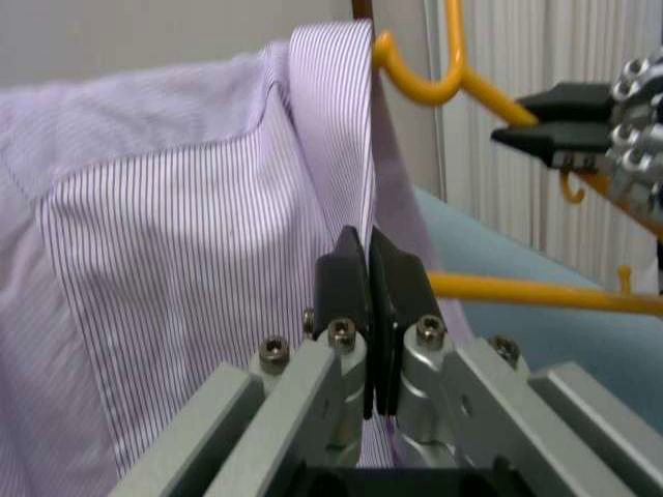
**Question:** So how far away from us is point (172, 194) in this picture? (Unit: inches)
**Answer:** About 6.9 inches.

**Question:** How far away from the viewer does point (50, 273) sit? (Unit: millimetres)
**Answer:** About 164 millimetres.

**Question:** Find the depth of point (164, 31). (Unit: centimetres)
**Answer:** About 58.8 centimetres.

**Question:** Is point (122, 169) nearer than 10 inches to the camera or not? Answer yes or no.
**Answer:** Yes.

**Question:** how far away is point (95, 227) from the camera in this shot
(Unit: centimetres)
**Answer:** About 16.7 centimetres.

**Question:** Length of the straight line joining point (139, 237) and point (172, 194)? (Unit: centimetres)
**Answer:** About 2.3 centimetres.

